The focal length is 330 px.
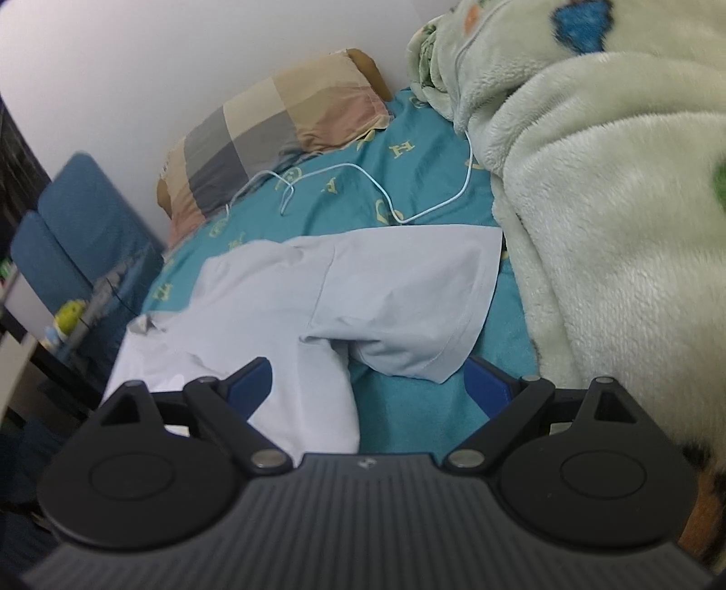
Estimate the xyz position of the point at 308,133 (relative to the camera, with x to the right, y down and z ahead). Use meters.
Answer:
(-0.152, -0.375, 0.802)

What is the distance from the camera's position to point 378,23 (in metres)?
0.946

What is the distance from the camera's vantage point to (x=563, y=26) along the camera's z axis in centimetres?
14.3

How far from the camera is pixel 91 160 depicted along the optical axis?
93.6cm

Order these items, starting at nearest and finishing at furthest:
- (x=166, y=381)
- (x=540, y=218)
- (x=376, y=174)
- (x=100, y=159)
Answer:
(x=540, y=218) → (x=166, y=381) → (x=376, y=174) → (x=100, y=159)

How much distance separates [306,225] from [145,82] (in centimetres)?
100.9

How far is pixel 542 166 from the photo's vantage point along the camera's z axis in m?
0.143

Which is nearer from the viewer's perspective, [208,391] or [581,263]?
[208,391]

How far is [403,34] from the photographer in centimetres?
98.5

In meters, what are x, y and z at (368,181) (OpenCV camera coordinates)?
(0.000, -0.160, 0.538)

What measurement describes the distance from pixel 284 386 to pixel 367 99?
78.0 centimetres

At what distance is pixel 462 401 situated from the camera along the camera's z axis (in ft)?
0.735

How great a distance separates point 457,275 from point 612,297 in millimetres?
196

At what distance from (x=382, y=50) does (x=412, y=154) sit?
2.499 ft

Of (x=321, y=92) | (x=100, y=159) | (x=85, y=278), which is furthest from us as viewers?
(x=85, y=278)

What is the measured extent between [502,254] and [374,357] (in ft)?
0.489

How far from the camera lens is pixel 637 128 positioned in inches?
3.56

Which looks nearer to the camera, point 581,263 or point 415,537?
point 415,537

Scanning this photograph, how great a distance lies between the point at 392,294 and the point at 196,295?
0.317 m

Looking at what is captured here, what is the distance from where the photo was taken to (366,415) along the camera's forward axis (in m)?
0.238

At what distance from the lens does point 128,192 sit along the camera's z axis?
1.065 metres

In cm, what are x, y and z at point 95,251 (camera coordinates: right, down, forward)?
(-112.5, -11.5, 105.2)

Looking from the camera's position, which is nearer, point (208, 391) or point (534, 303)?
point (208, 391)
